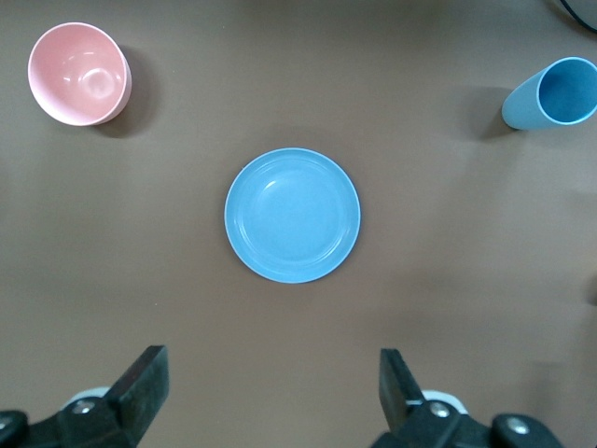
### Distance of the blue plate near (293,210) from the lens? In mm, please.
551 mm

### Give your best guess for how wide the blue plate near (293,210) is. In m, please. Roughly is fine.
0.20 m

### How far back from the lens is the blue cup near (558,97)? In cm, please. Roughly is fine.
50 cm

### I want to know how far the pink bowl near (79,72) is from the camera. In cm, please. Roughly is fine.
53 cm

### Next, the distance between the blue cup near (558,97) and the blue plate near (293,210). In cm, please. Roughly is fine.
40 cm

